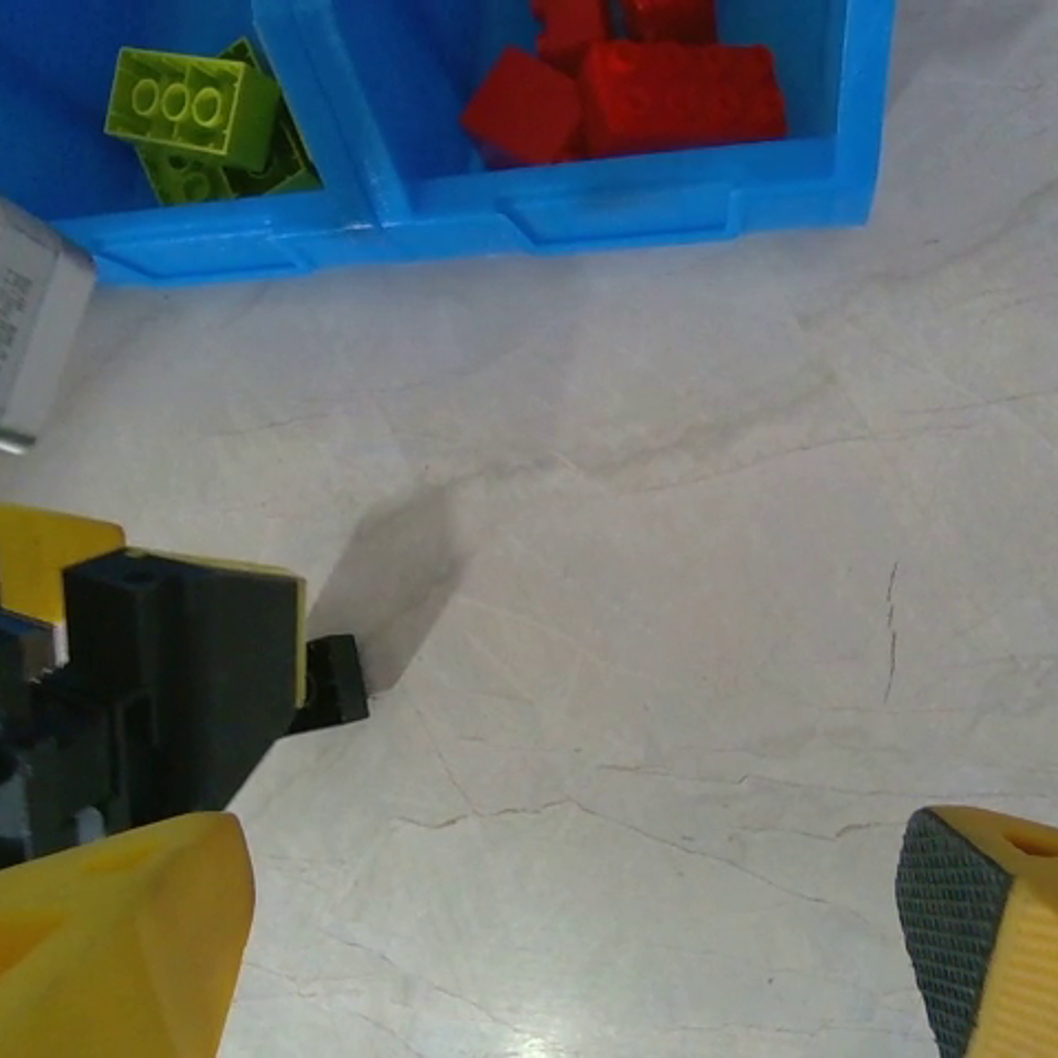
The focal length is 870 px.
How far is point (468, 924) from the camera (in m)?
0.31
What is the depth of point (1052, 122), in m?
0.28
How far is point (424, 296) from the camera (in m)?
0.33
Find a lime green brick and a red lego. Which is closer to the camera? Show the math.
Lime green brick: pixel (184, 104), depth: about 31.9 cm
Red lego: pixel (653, 98), depth: about 26.8 cm
Comparison: 26.8 < 31.9
Closer: red lego
